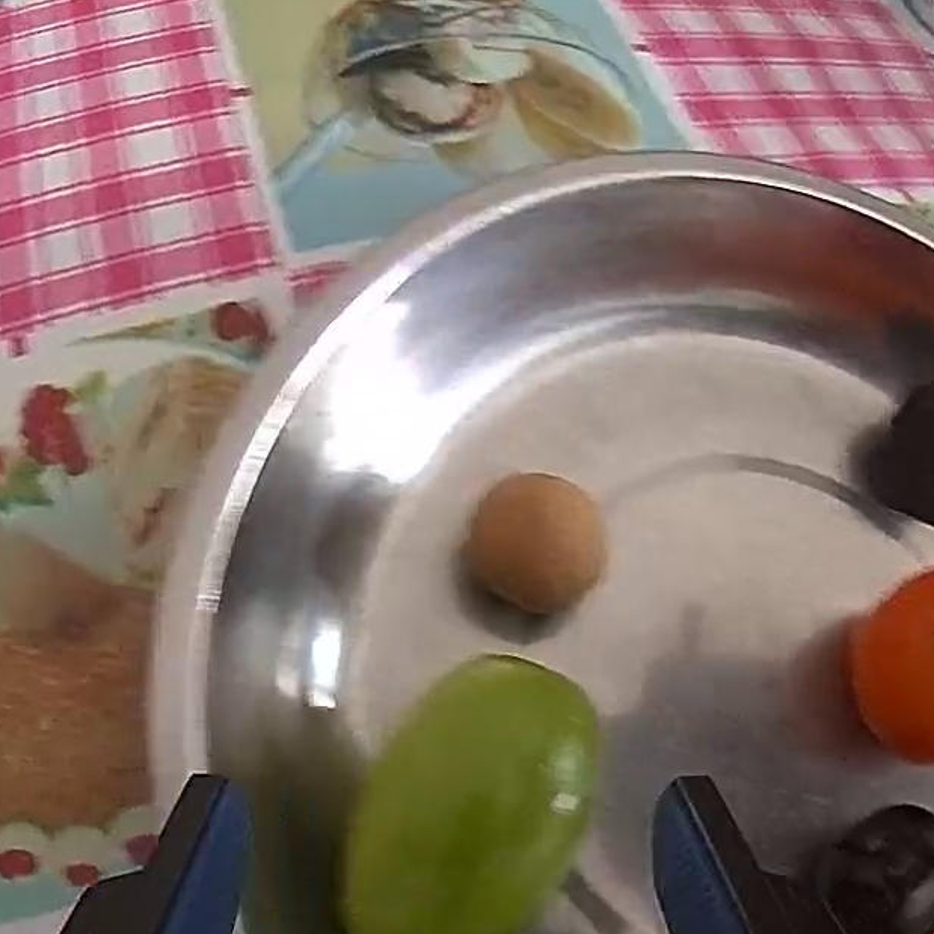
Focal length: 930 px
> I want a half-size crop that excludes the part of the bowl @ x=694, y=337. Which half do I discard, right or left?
Right.
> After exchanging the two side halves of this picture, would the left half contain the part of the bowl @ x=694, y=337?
Yes.
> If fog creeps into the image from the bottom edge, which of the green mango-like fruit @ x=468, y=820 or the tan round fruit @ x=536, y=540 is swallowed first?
The green mango-like fruit.
